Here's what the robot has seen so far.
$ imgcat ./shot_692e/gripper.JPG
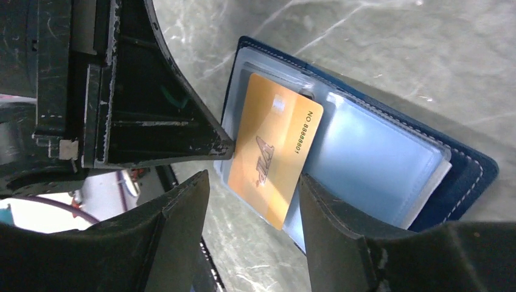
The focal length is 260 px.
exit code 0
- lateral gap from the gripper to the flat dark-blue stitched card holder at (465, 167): Right 8.9 centimeters
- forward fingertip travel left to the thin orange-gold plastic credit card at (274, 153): 1.6 centimeters
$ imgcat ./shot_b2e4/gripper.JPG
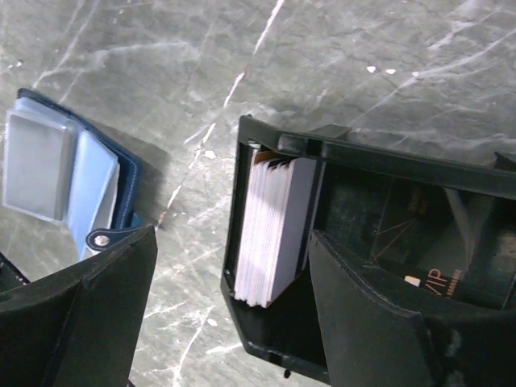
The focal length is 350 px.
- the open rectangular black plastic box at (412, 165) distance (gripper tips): 7.8 centimeters
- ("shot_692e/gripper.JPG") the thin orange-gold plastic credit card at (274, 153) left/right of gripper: Right
